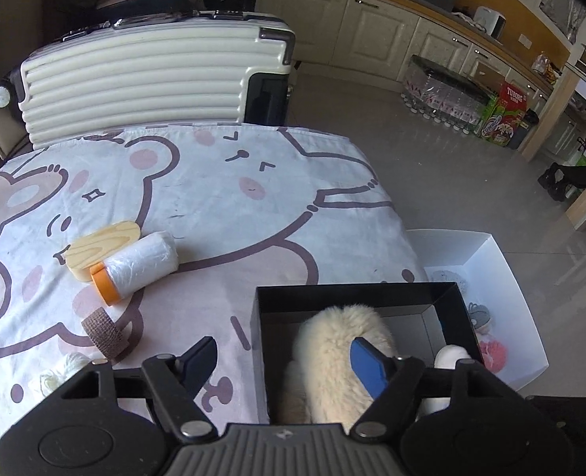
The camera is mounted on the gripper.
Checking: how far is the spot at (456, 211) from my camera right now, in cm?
77.4 centimeters
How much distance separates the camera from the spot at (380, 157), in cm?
85.4 centimeters
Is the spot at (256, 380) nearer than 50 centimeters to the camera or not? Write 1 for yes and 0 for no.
1
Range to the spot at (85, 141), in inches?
15.7 inches
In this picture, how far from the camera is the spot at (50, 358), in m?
0.198 meters
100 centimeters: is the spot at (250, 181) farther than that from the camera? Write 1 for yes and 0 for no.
0
